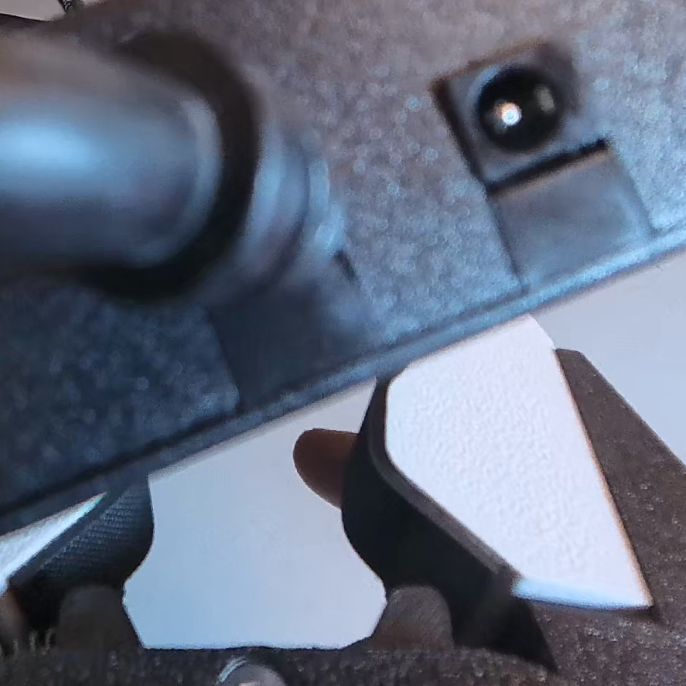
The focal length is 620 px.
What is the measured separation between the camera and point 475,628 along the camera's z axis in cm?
7.3

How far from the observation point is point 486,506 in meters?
0.075

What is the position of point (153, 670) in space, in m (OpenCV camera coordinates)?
(-0.016, 0.027, 0.054)

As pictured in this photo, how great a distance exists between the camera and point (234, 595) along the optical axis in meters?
0.218

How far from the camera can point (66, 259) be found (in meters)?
0.035

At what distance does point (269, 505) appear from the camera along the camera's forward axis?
23.8 cm

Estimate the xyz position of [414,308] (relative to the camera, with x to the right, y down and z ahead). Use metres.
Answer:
(0.005, -0.003, 0.047)

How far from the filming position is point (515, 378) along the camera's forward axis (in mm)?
92

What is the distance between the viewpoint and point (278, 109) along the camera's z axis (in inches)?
1.61

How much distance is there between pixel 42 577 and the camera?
6.4 centimetres

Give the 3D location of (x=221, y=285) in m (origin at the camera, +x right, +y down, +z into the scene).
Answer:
(-0.008, -0.004, 0.041)

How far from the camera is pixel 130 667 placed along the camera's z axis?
2.10 inches
